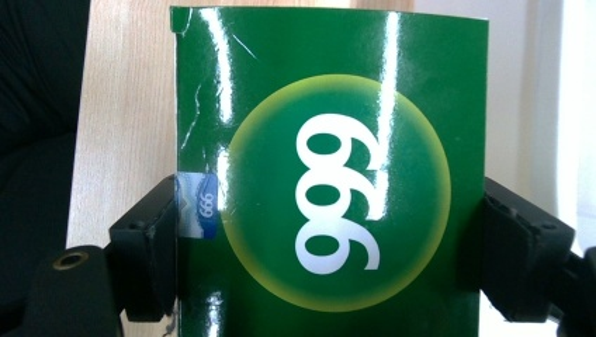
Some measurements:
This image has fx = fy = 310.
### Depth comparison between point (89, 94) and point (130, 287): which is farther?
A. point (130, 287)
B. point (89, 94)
B. point (89, 94)

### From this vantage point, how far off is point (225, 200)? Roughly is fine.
3 inches.

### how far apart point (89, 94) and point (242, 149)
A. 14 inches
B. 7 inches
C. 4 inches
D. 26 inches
B. 7 inches

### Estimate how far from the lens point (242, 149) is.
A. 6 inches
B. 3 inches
B. 3 inches

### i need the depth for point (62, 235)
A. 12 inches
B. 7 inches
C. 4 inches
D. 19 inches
A. 12 inches

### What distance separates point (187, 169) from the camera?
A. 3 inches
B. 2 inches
A. 3 inches

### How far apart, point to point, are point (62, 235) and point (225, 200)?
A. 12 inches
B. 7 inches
A. 12 inches

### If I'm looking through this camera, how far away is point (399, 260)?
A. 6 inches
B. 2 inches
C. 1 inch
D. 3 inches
D. 3 inches

